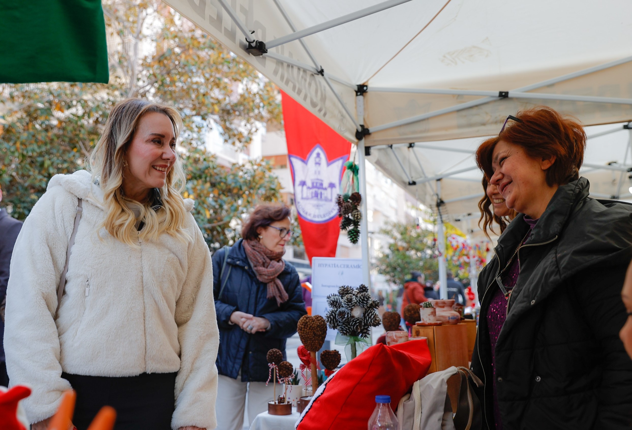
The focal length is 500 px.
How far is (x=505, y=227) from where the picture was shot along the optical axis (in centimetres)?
243

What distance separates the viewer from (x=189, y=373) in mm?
1812

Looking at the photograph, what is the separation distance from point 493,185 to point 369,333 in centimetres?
121

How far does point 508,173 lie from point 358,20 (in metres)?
1.99

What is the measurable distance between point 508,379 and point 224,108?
28.3 ft

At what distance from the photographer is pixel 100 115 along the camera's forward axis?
322 inches

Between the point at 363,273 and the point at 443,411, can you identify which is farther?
the point at 363,273

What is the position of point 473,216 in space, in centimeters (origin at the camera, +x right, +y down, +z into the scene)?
(285, 2, 903)

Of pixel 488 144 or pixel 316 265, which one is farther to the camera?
pixel 316 265

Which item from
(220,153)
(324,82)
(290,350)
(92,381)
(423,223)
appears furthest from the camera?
(423,223)

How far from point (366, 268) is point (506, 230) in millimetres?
2137

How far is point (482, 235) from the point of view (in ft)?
35.1

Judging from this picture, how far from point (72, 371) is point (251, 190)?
7.51 meters

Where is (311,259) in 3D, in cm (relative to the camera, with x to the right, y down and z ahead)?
(-4, 40, 443)

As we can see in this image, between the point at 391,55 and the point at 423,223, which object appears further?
the point at 423,223

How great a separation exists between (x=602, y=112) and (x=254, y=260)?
277 centimetres

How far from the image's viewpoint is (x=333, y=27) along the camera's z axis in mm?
2902

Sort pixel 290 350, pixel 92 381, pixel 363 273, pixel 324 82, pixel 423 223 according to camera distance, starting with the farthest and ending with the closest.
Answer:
pixel 423 223 > pixel 290 350 > pixel 363 273 > pixel 324 82 > pixel 92 381

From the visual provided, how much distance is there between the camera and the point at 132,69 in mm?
8734

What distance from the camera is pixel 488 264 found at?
205 centimetres

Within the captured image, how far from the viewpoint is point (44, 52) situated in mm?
1230

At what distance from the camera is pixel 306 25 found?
3.21 m

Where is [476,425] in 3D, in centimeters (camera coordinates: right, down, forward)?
(60, 79, 187)
